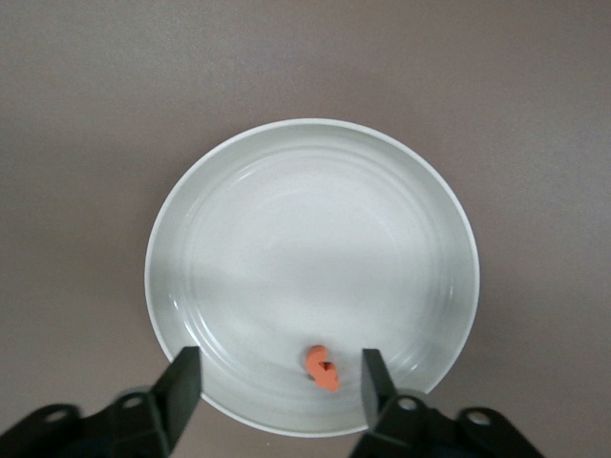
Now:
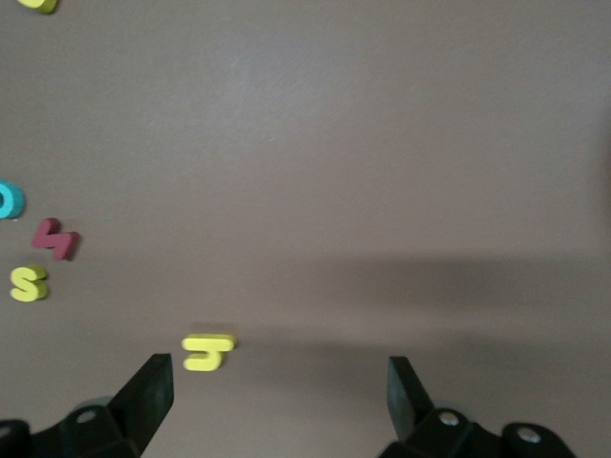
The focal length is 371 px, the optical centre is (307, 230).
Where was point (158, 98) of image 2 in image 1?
out of view
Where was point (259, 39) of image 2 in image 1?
out of view
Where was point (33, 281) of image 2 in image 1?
out of view
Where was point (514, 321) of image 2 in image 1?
[45, 334]
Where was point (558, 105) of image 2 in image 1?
[108, 167]
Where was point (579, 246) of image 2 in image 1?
[105, 289]
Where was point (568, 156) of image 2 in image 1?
[108, 212]
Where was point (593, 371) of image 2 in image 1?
[101, 392]
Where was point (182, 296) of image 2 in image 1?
out of view
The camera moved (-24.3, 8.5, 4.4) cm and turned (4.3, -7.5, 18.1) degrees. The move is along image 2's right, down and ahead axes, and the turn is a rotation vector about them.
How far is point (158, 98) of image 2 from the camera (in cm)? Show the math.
In image 1: out of view, so can't triangulate
Depth ≈ 23.4 cm
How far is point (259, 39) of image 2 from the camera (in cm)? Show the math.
In image 1: out of view, so can't triangulate
Depth ≈ 22.3 cm
